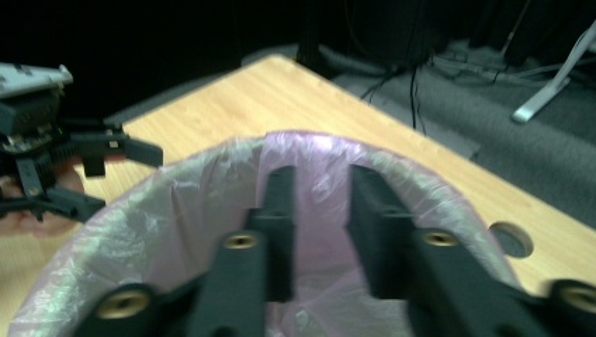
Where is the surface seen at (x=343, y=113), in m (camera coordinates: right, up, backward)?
(0.082, 0.098, -0.531)

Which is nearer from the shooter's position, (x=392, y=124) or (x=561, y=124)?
(x=392, y=124)

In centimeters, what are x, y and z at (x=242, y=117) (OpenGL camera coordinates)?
(-9.4, 9.1, -53.1)

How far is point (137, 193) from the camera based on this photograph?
173mm

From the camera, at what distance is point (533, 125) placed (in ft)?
4.733

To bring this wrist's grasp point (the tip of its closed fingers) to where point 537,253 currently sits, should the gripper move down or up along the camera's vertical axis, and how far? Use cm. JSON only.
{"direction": "down", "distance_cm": 9.0}

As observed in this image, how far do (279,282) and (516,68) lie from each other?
2.182 m

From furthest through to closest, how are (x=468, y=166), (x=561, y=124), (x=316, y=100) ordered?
(x=561, y=124), (x=316, y=100), (x=468, y=166)

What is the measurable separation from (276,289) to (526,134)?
1722 millimetres

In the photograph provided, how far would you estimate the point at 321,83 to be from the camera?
0.593 metres

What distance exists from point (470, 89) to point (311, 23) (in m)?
0.923

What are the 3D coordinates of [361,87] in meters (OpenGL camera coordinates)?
(0.359, 0.450, -1.674)

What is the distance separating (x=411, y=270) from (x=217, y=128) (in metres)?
0.480

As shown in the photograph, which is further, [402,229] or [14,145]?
[14,145]

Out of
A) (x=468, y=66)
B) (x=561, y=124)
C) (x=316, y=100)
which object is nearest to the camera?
(x=316, y=100)

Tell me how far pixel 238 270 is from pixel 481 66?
2105 mm

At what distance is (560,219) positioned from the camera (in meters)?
0.384

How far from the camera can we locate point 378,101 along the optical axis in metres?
1.596

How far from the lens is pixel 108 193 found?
43.2 centimetres

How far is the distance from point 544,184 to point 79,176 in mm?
1528

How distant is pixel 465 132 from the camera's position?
4.684 ft

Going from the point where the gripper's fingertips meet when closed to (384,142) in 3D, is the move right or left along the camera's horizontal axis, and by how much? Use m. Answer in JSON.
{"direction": "right", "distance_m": 0.130}

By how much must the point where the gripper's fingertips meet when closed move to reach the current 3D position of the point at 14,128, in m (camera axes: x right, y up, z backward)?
(-0.226, 0.040, -0.120)

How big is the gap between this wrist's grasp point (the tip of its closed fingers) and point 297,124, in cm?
41.2

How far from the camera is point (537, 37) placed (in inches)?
64.94

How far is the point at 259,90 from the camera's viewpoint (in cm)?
58.1

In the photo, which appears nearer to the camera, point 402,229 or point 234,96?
point 402,229
